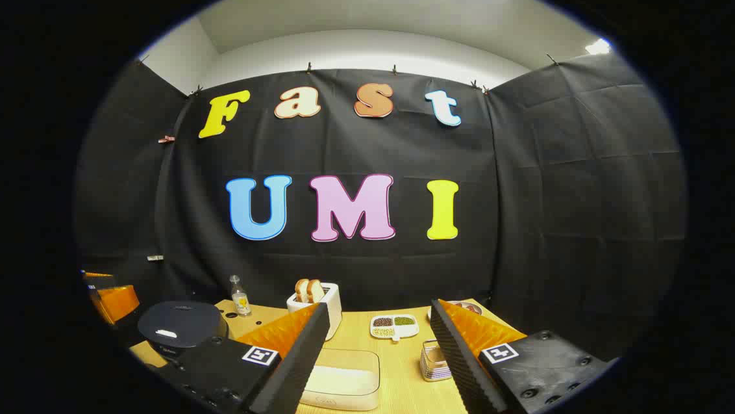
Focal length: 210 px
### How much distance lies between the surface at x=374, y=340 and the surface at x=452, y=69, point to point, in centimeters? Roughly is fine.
My estimate is 190 centimeters.

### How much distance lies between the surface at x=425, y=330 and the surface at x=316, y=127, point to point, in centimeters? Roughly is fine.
My estimate is 105 centimeters.

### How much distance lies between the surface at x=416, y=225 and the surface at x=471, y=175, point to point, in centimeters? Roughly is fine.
My estimate is 44 centimeters.

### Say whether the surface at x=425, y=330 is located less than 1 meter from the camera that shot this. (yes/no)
Yes.

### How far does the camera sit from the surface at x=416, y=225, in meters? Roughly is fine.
About 0.91 meters from the camera.

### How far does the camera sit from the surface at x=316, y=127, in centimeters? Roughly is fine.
Its depth is about 91 centimeters.

